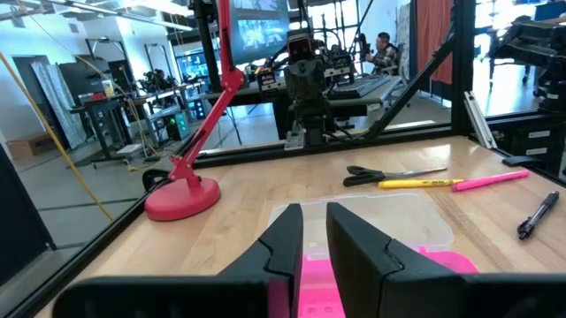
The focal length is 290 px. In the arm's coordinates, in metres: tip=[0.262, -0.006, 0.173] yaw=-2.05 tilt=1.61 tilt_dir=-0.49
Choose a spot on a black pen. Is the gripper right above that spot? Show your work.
Black pen: pixel (525, 229)
Where the gripper would land: below the image
Offset right in the image ≈ 0.265 m
Offset up in the image ≈ 0.211 m
Image right, in the arm's axes = (cos(yaw), sin(yaw)) = (cos(-2.05), sin(-2.05)) = (-0.461, -0.887)
Image up, in the arm's axes = (-sin(yaw), cos(yaw)) = (0.887, -0.461)
Move = offset right × image right + offset up × image up = 0.265 × (-0.461, -0.887) + 0.211 × (0.887, -0.461) = (0.065, -0.332) m
New position = tip + move = (0.262, -0.006) + (0.065, -0.332) = (0.327, -0.338) m
Length of the move = √(0.065² + (-0.332)²) = 0.338 m
Lined up (within 0.02 m)? 0.338 ≥ 0.02, so no
